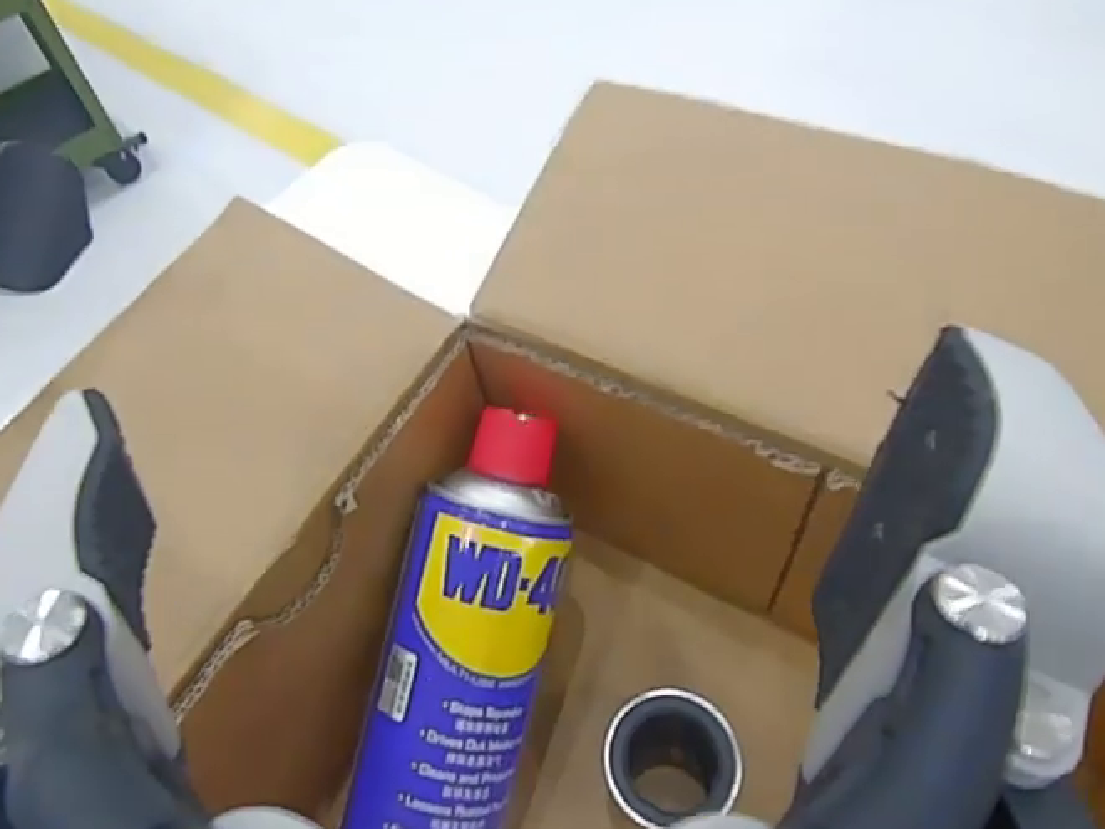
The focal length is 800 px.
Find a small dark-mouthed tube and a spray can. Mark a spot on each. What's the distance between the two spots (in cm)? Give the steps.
Small dark-mouthed tube: pixel (672, 757), depth ≈ 31.8 cm
Spray can: pixel (466, 679), depth ≈ 30.4 cm
Difference in the image plane ≈ 9.2 cm
Depth difference = 31.8 - 30.4 = 1.4 cm
Straight-line distance = sqrt(difference in the image plane^2 + depth difference^2) = sqrt(9.2^2 + 1.4^2) = 9.3 cm
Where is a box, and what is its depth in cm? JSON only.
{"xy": [953, 288], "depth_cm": 27.2}
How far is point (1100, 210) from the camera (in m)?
0.265
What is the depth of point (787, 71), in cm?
158.7
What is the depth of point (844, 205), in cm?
29.5
